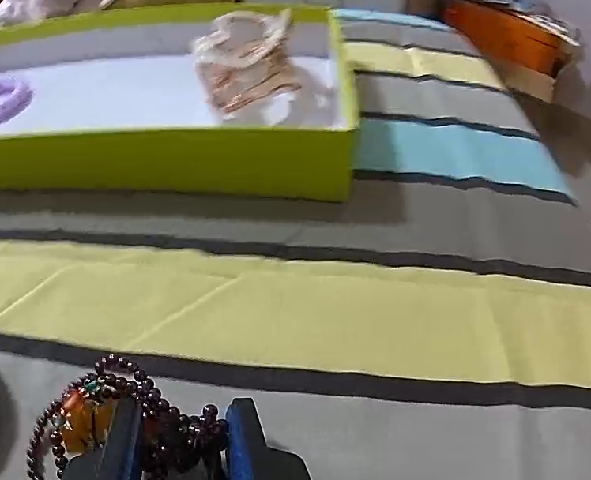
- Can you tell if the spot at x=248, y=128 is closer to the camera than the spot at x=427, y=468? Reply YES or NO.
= NO.
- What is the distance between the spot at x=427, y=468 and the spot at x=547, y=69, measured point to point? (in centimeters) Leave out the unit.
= 114.4
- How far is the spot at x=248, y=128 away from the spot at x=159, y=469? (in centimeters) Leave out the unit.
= 11.8
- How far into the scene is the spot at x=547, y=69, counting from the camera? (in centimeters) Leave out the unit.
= 99.2
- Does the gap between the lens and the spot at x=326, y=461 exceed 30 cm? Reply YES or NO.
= NO.
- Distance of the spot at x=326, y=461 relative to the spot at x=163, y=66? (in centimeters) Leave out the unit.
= 24.7
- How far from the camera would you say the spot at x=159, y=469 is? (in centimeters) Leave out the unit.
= 10.8
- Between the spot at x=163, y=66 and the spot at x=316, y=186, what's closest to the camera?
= spot at x=316, y=186
